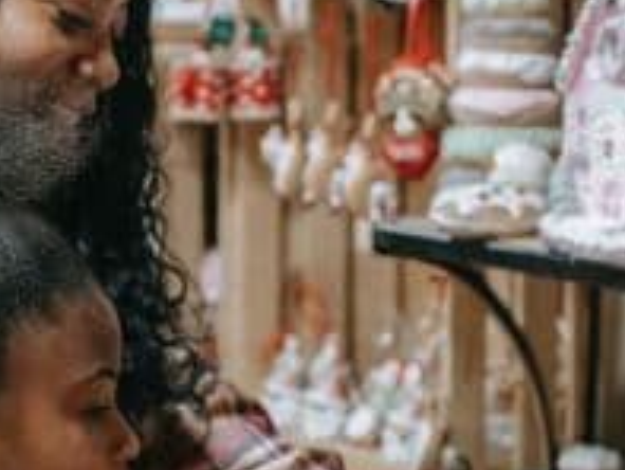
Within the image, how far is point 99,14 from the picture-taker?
2.11m

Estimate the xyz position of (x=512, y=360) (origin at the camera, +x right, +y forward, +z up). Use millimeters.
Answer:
(203, 3204, -127)

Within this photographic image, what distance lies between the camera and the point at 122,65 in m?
2.26

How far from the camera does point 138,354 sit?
2.19m

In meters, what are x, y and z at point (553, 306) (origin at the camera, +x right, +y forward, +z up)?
(0.25, 3.21, -0.07)

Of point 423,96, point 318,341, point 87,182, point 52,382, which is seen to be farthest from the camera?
point 318,341

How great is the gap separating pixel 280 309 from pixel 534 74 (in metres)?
0.78

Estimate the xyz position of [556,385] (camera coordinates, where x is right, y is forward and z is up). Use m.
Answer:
(0.25, 3.19, -0.15)

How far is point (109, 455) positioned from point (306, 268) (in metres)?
1.84

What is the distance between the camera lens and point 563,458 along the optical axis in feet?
9.94

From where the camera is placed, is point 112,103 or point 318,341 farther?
point 318,341

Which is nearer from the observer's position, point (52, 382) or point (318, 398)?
point (52, 382)

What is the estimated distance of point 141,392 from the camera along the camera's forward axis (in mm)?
2204

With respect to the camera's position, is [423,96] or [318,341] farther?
[318,341]

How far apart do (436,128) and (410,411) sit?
1.26 ft

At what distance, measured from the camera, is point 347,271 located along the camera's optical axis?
3.57 meters

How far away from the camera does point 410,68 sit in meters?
3.04

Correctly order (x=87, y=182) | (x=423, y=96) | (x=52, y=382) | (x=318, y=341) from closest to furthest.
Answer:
(x=52, y=382), (x=87, y=182), (x=423, y=96), (x=318, y=341)

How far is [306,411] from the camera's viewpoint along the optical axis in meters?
3.44

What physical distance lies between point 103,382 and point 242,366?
1.87 metres

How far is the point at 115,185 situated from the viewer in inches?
88.3

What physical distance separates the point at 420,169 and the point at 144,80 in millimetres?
834

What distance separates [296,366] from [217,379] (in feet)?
4.02
